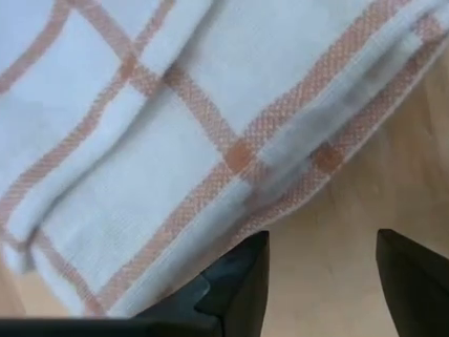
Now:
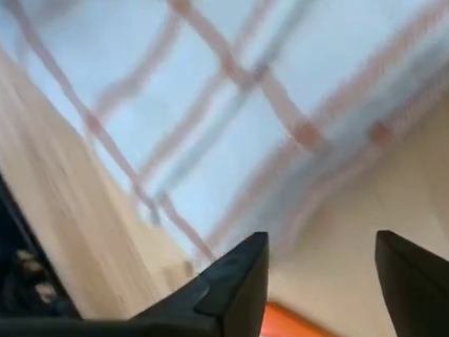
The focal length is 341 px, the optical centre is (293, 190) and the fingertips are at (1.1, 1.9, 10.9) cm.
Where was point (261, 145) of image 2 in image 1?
[181, 170]
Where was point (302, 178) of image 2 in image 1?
[234, 213]
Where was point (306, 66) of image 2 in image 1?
[234, 74]
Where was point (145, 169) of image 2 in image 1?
[7, 196]
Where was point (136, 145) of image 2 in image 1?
out of view
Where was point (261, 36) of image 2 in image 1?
[173, 30]
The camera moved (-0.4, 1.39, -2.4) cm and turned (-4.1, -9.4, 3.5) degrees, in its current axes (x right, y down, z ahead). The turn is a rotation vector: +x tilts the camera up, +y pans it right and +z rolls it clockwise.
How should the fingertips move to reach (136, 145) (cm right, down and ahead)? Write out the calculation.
In image 1: out of view, so can't triangulate
Depth ≈ 19.1 cm
Right of the camera = (x − centre x) × depth / focal length = (136 − 293) × 19.1 / 341 = -8.8 cm
Down from the camera = (y − centre y) × depth / focal length = (145 − 190) × 19.1 / 341 = -2.5 cm
From the fingertips = (right, down, depth) − fingertips = (-8.8, -2.5, 19.1) − (1.1, 1.9, 10.9) = (-9.9, -4.4, 8.2) cm
Between the fingers? no
